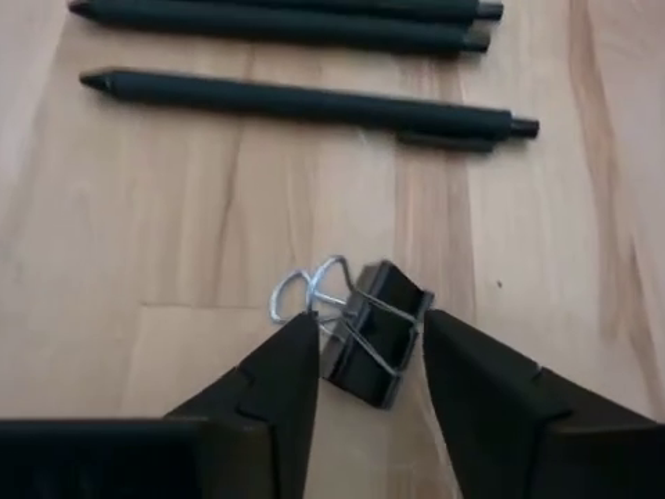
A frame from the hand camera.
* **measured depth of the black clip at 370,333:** 113 millimeters
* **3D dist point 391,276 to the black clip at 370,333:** 16 millimeters
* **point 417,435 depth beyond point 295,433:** 40 millimeters
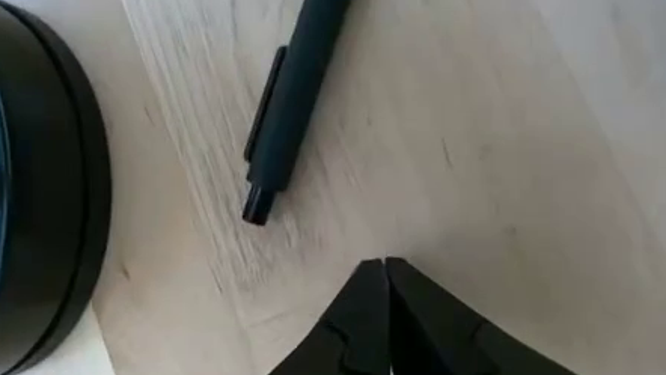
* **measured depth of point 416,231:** 92 millimeters
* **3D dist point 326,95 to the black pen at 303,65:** 7 millimeters
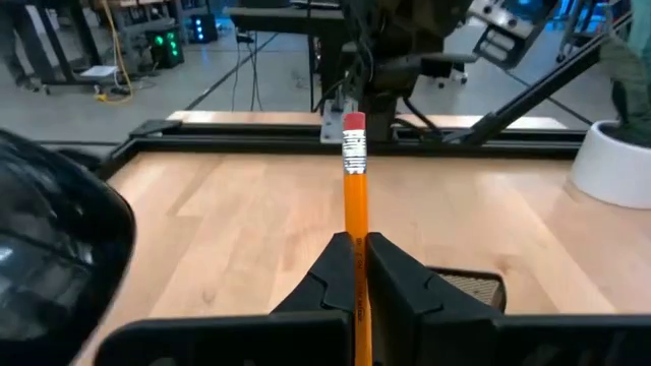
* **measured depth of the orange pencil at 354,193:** 103 millimeters
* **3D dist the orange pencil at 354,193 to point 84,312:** 79 millimeters
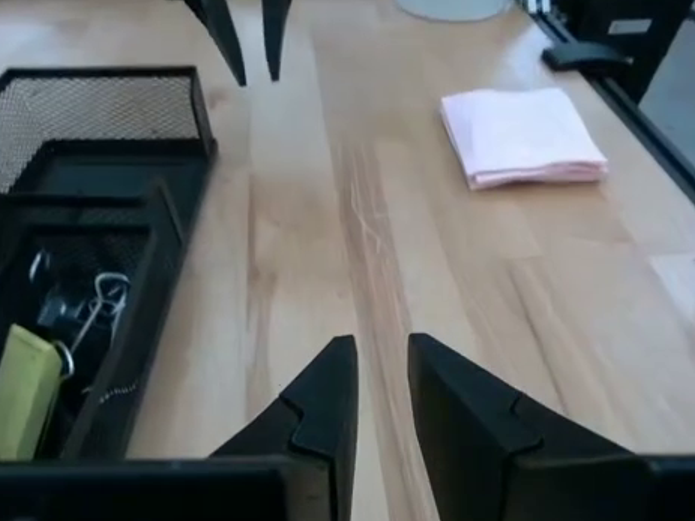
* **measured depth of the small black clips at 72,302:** 197 millimeters
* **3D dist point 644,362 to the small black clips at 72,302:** 234 millimeters
